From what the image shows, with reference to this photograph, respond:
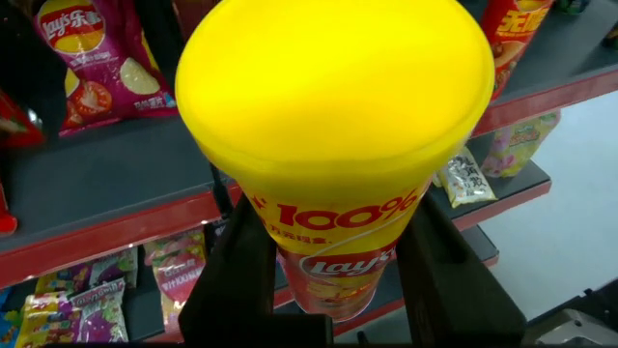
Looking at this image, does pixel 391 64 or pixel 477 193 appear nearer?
pixel 391 64

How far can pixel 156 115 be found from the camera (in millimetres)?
463

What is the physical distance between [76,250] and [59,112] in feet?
0.792

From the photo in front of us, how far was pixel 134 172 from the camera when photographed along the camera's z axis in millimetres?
398

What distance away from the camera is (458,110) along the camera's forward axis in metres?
0.054

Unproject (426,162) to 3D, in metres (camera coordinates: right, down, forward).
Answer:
(0.019, -0.003, 0.052)

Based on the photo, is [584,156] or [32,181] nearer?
[32,181]

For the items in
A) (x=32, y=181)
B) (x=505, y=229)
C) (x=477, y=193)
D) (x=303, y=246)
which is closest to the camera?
(x=303, y=246)

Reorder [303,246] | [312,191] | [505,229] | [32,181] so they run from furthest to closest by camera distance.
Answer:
[505,229]
[32,181]
[303,246]
[312,191]

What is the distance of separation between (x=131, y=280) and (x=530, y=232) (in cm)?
164.2

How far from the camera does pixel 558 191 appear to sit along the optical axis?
1636 millimetres

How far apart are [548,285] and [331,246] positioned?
170.9cm

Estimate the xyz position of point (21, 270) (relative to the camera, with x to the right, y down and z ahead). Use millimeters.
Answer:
(-324, 102, 352)

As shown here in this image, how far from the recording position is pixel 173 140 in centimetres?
43.5

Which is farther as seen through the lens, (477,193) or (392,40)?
(477,193)

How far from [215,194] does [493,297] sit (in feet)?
1.142

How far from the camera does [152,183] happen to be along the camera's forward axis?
386 mm

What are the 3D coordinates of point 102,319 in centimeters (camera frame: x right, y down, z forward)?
(-43.8, 29.4, 66.0)

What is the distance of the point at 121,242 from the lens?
367 mm

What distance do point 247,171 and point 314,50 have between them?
27 millimetres

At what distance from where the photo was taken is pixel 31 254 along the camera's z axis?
13.67 inches

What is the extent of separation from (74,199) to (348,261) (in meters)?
0.410

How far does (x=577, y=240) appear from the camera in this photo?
1.498 meters
